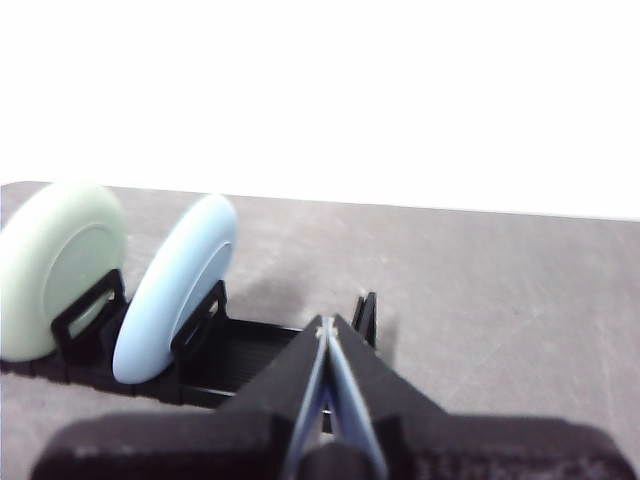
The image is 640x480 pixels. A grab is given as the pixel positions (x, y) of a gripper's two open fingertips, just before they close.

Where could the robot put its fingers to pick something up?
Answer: [[345, 329], [382, 334]]

